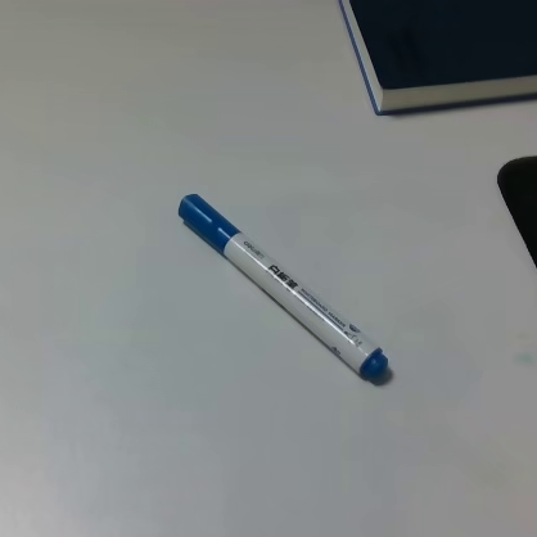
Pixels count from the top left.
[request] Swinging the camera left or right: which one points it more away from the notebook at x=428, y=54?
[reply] left
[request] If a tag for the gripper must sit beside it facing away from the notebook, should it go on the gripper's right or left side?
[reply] left
